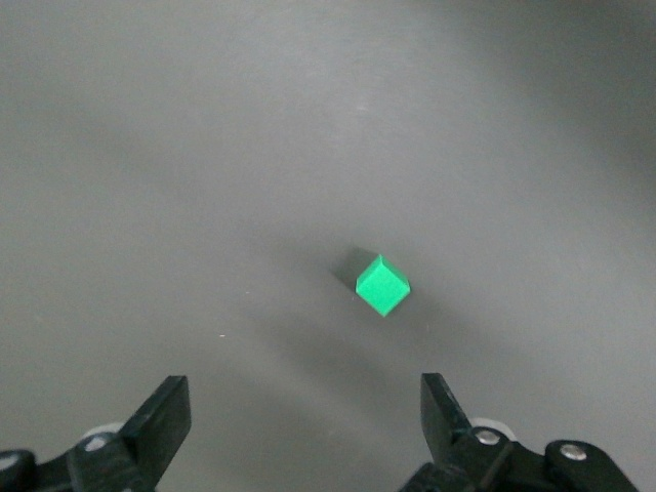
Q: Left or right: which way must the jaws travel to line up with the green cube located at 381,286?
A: right
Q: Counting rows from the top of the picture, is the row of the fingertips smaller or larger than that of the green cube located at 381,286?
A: larger
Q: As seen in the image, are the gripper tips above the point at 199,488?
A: yes
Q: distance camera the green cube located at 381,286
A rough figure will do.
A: 36cm
